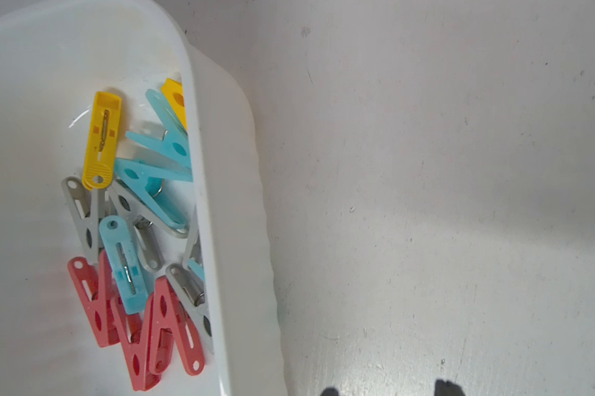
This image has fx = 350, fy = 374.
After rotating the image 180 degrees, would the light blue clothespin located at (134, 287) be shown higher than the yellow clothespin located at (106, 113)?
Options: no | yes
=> yes
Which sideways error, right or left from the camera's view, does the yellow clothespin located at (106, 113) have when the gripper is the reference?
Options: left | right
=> left
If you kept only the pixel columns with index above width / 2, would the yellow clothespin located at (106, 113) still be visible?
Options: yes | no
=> no
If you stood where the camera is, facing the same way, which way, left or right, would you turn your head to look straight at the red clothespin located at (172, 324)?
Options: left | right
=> left
